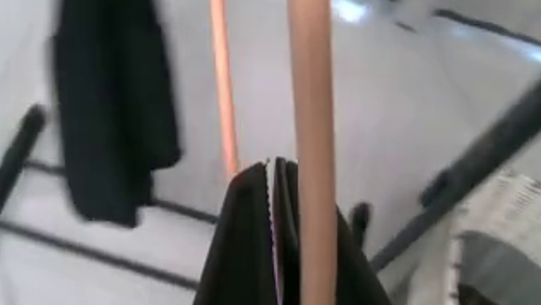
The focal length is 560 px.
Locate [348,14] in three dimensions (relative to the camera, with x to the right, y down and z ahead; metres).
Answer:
(0.191, -0.343, 1.436)

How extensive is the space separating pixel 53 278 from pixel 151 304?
19.6cm

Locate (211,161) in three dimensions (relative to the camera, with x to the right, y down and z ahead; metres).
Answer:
(-0.131, 0.021, 1.203)

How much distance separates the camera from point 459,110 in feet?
4.48

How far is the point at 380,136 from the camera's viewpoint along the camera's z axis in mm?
1299

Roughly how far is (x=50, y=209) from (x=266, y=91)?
1.806 ft

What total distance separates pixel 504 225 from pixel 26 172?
89.7 cm

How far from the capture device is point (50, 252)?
3.435 ft

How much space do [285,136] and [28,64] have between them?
0.61 m

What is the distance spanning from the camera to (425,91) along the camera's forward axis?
137.4 centimetres

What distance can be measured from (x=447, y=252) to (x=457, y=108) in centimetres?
75.2

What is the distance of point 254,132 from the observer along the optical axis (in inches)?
49.50

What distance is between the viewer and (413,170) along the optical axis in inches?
49.98

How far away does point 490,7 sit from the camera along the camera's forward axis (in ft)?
4.74

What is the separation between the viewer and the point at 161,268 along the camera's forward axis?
1071 millimetres

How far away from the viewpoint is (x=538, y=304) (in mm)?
892

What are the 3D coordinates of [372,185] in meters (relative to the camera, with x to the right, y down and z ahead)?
(0.220, 0.075, 1.235)
